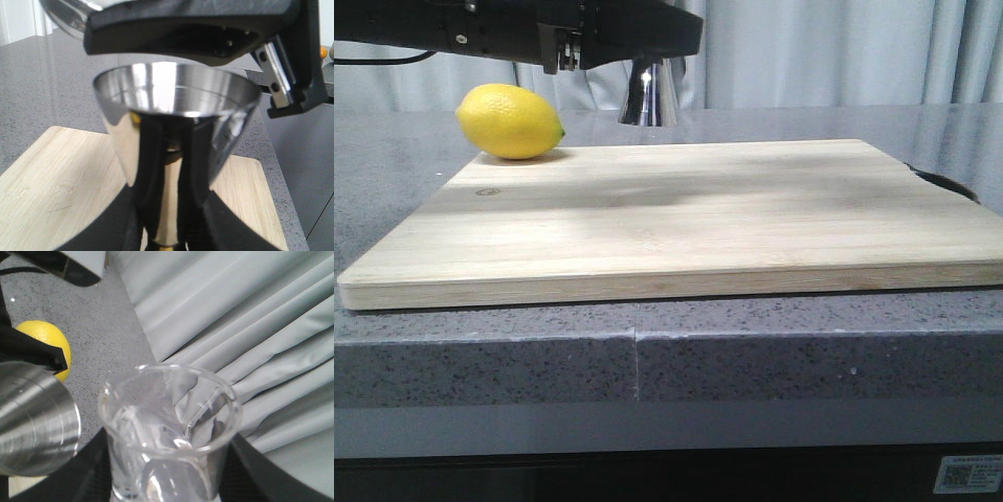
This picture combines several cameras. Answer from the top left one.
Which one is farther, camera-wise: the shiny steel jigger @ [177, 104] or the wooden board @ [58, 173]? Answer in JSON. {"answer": "wooden board"}
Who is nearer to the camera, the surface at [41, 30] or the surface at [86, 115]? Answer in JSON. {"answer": "surface at [86, 115]"}
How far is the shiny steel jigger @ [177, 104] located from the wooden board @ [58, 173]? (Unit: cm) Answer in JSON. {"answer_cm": 20.8}
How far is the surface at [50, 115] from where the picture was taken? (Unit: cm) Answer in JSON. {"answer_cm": 40.5}
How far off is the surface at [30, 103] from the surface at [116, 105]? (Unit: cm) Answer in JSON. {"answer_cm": 42.5}
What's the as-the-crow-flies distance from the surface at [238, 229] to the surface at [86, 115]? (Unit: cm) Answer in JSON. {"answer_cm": 38.0}
